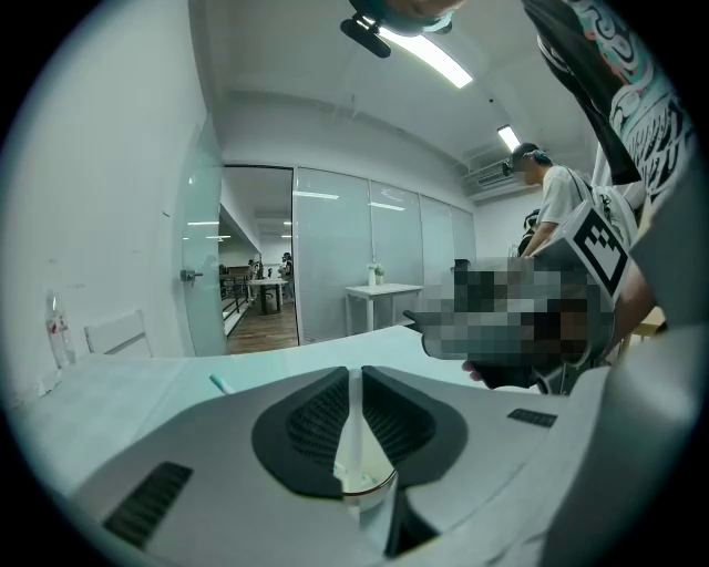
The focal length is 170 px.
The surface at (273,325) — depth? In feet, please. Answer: The distance between the lens and the surface at (273,325) is 9.0 ft.
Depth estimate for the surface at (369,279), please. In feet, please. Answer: The surface at (369,279) has a depth from the camera of 6.7 ft.
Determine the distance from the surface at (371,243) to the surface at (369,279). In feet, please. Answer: Taking depth into account, the surface at (371,243) and the surface at (369,279) are 1.9 ft apart.
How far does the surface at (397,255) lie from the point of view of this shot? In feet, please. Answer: The camera is separated from the surface at (397,255) by 8.2 ft.
